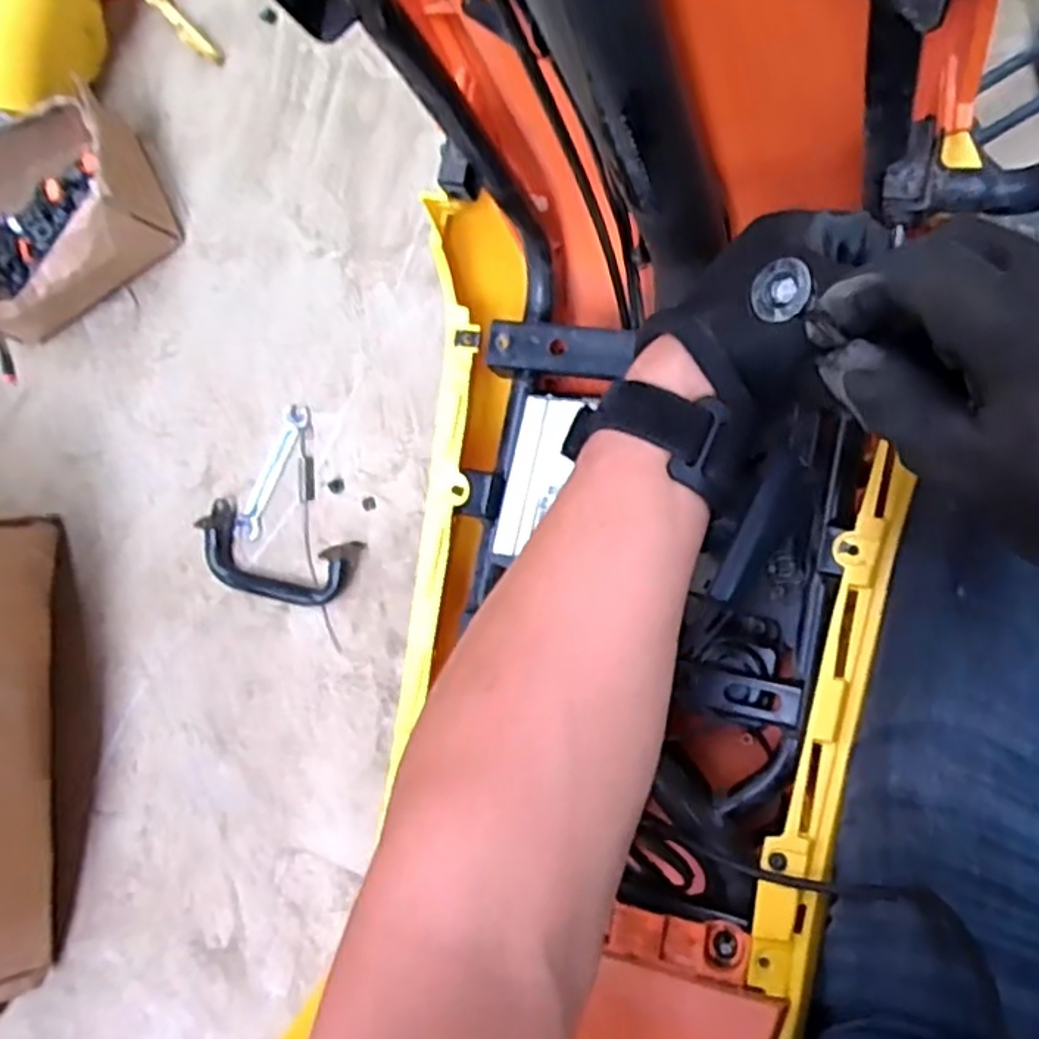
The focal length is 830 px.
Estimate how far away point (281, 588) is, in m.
0.734
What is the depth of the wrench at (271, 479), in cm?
76.0
